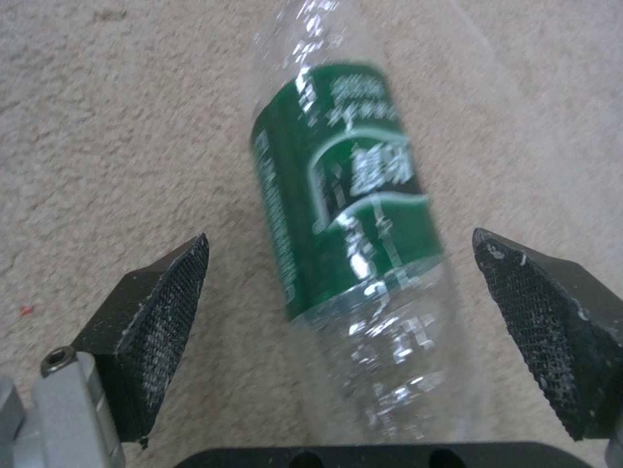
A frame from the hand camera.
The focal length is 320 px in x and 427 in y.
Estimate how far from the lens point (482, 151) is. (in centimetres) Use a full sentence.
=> The estimated depth of point (482, 151) from the camera is 20.6 centimetres.
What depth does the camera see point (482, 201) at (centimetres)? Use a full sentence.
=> Relative to the camera, point (482, 201) sits at a depth of 19.5 centimetres.
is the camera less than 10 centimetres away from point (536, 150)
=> no
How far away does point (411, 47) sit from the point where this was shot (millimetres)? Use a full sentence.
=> The range from the camera to point (411, 47) is 213 millimetres.
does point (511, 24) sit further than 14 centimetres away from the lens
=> yes
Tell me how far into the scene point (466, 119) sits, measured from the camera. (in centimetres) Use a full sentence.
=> Point (466, 119) appears at a camera distance of 21.0 centimetres.
